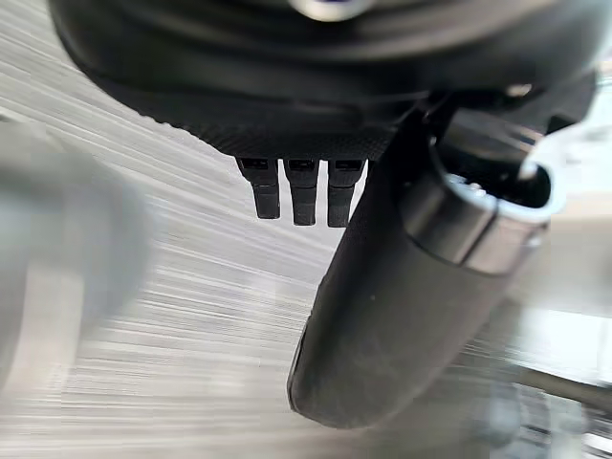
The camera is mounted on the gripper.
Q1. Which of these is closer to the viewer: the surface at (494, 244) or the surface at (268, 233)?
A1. The surface at (494, 244) is nearer the lens.

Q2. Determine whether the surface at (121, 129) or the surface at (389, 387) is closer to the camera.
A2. Going with the surface at (389, 387).

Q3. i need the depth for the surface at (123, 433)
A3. Its depth is about 58.6 cm.

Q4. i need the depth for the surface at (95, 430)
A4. Roughly 55.6 cm.

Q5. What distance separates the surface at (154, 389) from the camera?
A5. Close to 62.0 cm.

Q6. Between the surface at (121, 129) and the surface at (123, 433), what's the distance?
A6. About 62.3 cm, straight-line.

